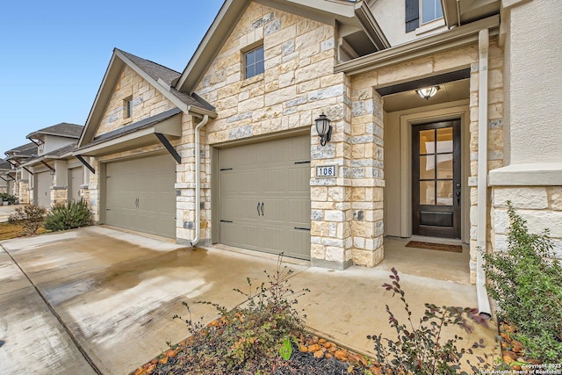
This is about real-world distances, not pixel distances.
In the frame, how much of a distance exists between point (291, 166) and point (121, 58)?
20.6 feet

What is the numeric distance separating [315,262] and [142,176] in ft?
18.7

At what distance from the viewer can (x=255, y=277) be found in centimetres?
356

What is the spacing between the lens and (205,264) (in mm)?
4184

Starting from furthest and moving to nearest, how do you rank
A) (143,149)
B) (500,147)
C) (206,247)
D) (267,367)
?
(143,149) → (206,247) → (500,147) → (267,367)

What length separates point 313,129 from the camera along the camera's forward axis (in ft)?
13.1

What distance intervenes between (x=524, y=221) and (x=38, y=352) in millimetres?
4191

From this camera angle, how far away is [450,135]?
17.5ft

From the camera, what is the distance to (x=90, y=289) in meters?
3.29

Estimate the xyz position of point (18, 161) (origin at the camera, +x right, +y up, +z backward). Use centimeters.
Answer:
(-1760, 177, -1691)

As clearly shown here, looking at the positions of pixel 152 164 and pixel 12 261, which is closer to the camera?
pixel 12 261

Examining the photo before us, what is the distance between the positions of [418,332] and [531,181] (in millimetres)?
1913

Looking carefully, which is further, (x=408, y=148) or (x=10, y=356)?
(x=408, y=148)

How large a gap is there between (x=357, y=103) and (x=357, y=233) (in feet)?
6.64

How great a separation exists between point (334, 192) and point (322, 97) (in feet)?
4.88

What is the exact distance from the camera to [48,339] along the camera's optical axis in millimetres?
2203

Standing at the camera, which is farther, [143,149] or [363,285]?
[143,149]

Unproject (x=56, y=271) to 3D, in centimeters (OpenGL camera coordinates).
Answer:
(-355, -133, -398)

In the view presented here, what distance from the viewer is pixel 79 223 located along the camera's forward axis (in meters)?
8.31

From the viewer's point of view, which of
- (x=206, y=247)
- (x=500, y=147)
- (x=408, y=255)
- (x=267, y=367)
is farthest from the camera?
(x=206, y=247)

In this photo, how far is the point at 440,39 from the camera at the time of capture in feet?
10.3

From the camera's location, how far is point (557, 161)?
230 centimetres

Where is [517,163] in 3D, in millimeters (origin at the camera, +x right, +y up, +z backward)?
(2305, 231, -2453)
